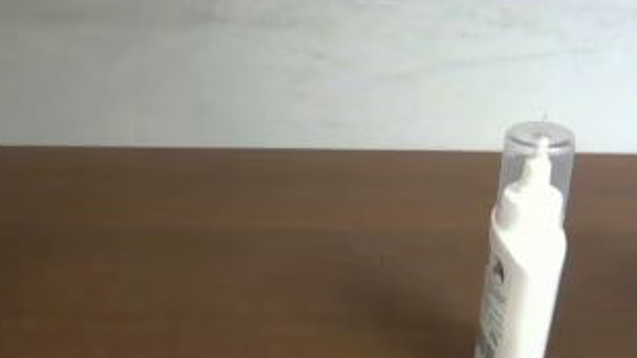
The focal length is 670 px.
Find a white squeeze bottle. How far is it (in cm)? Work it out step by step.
Location: (529, 245)
Edge pixels: (487, 271), (558, 279)
Apparent span = sqrt((558 - 487)^2 + (279 - 271)^2) = 71 px
True span ≈ 3.2 cm
Distance from the camera = focal length * true span / apparent span = 670 * 3.2 / 71 = 30.2 cm
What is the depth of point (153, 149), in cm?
64.8
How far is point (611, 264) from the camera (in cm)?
46.2
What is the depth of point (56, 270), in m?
0.463
